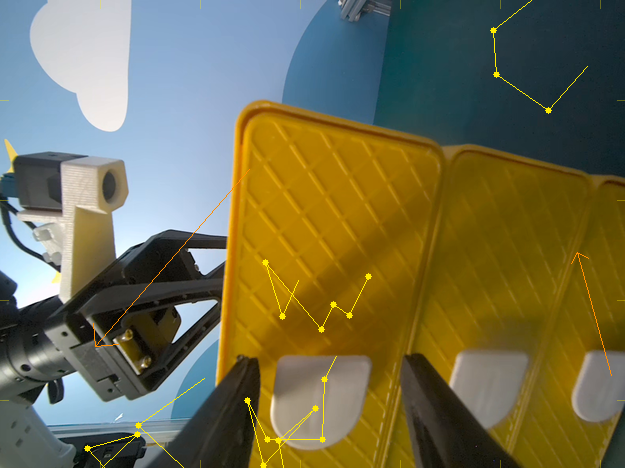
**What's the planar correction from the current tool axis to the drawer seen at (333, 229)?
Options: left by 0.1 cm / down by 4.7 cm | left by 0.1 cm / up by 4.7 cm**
left by 0.1 cm / up by 4.7 cm

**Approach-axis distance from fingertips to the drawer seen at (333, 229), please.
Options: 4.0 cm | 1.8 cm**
1.8 cm

